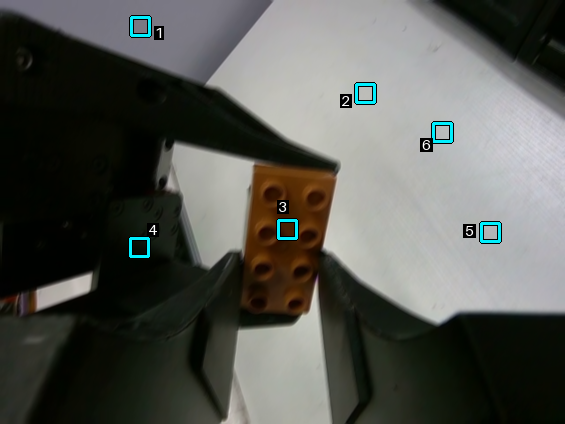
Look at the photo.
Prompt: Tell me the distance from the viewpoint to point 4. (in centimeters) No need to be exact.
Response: About 17 cm.

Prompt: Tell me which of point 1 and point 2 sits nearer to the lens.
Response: Point 2.

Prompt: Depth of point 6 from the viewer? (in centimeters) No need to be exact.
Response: About 34 cm.

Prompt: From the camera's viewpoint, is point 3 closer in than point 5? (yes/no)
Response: Yes.

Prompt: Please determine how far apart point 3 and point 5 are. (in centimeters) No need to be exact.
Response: About 24 cm.

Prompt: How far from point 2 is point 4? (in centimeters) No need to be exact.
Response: About 33 cm.

